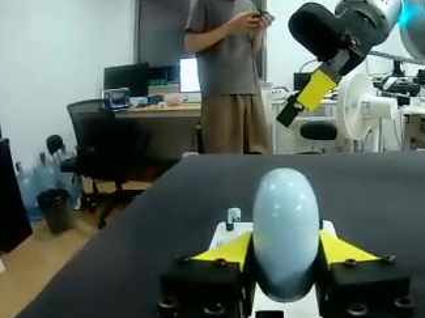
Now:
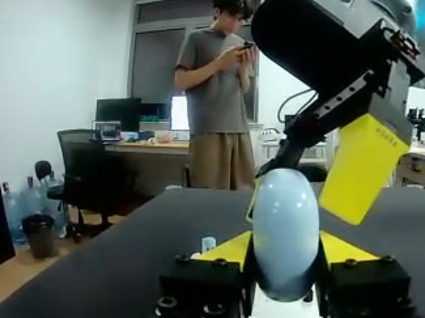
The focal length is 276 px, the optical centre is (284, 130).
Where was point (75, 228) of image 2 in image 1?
[89, 198]
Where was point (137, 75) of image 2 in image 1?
[144, 39]
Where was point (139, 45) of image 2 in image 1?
[144, 10]
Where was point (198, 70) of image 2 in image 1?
[208, 33]
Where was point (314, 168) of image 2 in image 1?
[324, 126]
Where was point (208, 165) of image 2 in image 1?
[221, 127]
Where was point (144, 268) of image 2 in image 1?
[174, 240]
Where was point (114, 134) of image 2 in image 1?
[123, 100]
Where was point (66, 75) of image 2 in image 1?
[71, 47]
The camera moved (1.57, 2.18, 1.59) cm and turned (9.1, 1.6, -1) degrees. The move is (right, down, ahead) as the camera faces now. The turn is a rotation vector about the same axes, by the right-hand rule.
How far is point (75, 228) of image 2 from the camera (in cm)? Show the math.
Same point in image 1: (89, 198)
Lens distortion: too large to triangulate
Estimated depth ≈ 156.0 cm
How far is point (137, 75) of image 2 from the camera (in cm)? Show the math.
Same point in image 1: (144, 39)
Lens distortion: too large to triangulate
Estimated depth ≈ 288.0 cm
